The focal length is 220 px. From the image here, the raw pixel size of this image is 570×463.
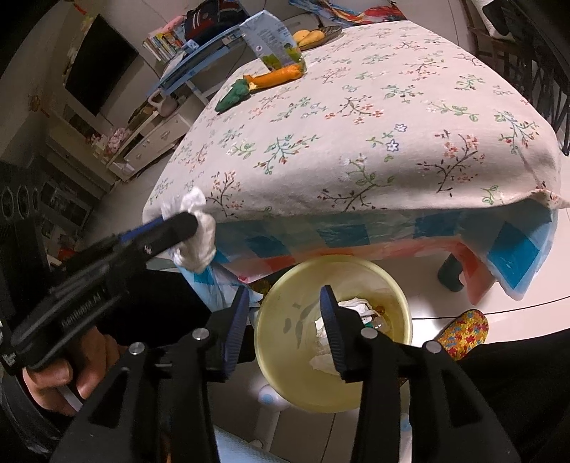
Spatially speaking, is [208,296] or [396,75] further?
[208,296]

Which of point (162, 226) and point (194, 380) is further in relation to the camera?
point (162, 226)

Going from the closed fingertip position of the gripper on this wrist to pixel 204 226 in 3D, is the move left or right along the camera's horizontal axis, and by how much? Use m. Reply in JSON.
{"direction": "left", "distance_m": 0.053}

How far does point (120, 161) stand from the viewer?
73.09 inches

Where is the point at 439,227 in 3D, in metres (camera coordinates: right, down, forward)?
(0.167, -0.012, 0.194)

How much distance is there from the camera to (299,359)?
14.11 inches

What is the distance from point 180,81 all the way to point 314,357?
4.934 feet

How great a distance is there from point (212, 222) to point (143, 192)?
205.1 cm

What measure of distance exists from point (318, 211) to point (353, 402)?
0.772 ft

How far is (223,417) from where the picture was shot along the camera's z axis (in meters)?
0.453

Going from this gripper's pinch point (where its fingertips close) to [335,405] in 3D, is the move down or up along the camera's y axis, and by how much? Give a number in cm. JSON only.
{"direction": "down", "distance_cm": 17.4}

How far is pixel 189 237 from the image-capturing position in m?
0.129

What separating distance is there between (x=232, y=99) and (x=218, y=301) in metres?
0.347

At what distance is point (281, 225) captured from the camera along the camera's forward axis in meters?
0.230

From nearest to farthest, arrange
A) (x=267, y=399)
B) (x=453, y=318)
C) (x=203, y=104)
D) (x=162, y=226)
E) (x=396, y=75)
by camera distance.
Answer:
(x=162, y=226), (x=396, y=75), (x=453, y=318), (x=267, y=399), (x=203, y=104)

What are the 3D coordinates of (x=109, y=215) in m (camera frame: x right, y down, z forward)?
(-2.283, -0.308, 2.171)

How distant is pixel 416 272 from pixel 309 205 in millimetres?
396

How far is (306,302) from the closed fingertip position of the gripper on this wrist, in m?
0.273

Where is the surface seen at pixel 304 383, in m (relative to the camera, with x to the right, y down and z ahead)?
(0.032, 0.235, 0.299)

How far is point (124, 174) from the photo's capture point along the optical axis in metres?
2.047

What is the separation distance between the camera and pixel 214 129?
11.11 inches

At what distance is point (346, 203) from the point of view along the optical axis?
16.0 cm

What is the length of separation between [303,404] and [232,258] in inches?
9.53

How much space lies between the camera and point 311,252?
29.0cm

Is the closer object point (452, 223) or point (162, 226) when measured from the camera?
point (162, 226)

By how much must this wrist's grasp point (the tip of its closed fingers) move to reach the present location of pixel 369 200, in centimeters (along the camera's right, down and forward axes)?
(6.2, -6.5, 2.2)

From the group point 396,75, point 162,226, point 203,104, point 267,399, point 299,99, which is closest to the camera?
point 162,226
